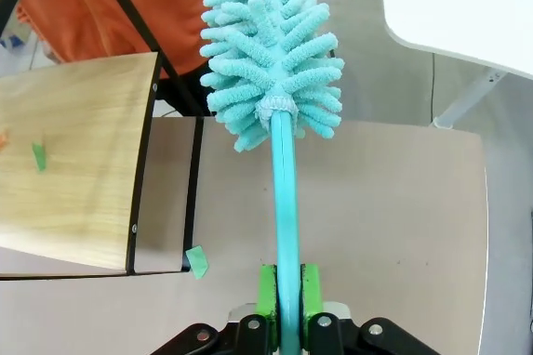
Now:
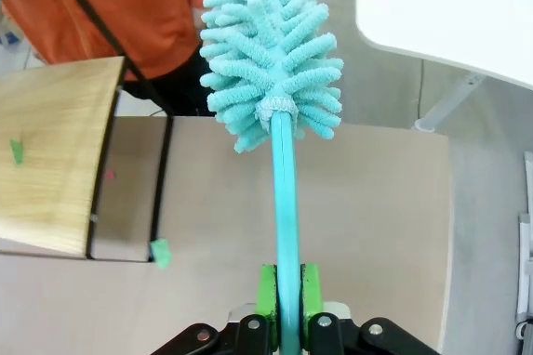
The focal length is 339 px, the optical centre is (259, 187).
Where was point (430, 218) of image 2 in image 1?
[469, 218]
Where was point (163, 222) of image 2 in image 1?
[197, 229]
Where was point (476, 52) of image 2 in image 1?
[504, 51]
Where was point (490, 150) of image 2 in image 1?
[503, 146]
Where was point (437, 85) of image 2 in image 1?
[449, 82]
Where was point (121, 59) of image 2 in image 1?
[155, 54]
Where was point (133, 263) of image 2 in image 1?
[168, 274]
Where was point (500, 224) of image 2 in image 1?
[515, 220]
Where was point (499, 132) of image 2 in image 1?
[511, 128]
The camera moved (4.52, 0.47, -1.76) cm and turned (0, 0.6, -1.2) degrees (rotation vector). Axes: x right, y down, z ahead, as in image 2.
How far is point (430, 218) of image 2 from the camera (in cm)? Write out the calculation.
Same point in image 1: (469, 218)
Lens distortion: too large to triangulate
Depth by eye: about 39.3 cm
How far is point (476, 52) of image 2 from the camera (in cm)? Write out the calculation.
Same point in image 1: (504, 51)
Lens distortion: too large to triangulate
Depth by eye: about 42.5 cm
